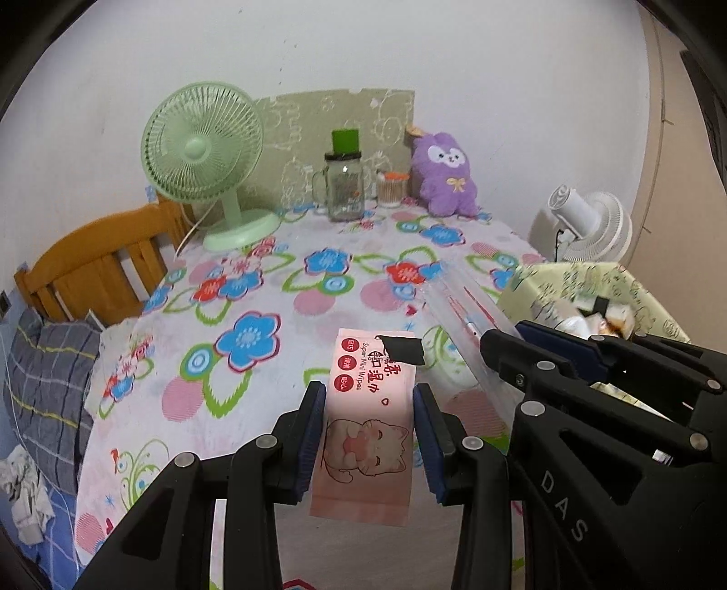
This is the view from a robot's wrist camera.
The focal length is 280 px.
Query: Let me know the depth of the spot at pixel column 166, row 376. Measure in centimeters.
Result: The distance from the camera to the spot at pixel column 166, row 376 is 25.7cm.
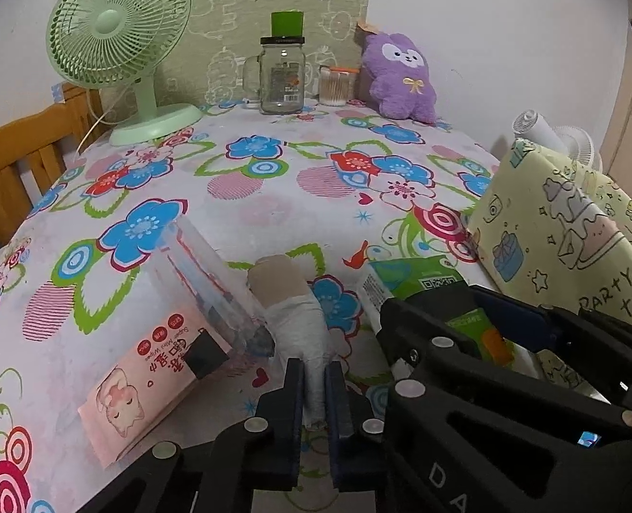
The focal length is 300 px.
Query: Let me know the depth of the spot at pixel column 62, row 318. Measure in centimeters.
Result: The distance from the camera to the spot at pixel column 62, row 318 is 14.5cm.
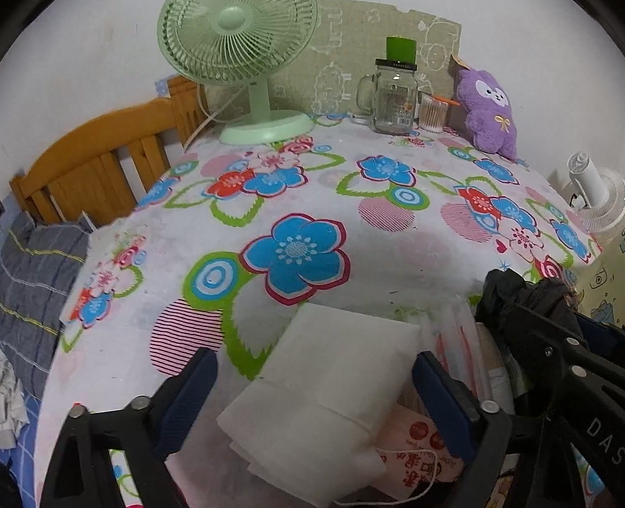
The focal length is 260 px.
Query: Let me know the depth of the spot at pixel column 294, row 320. Measure in centimeters.
Result: The distance from the camera to the spot at pixel column 294, row 320 is 13.5cm.
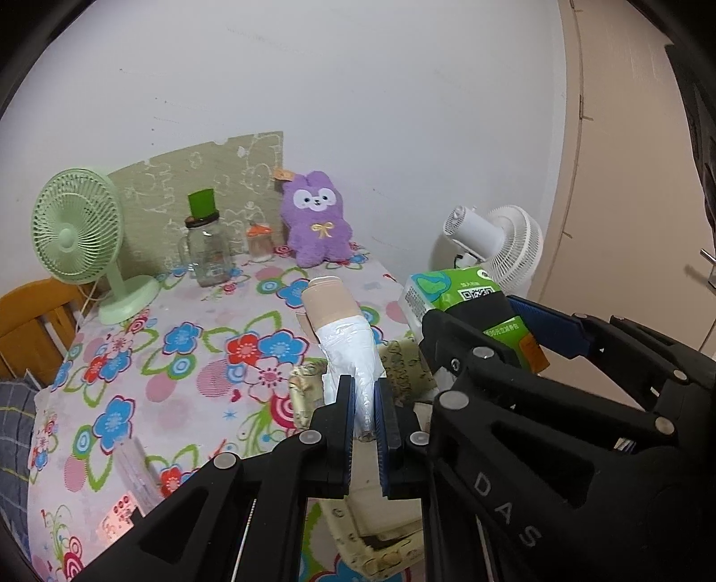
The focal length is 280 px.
Query: Let me know the depth of the spot at pixel column 138, row 194. Measure in centimeters.
Result: The distance from the camera to the spot at pixel column 138, row 194 is 42.4cm.
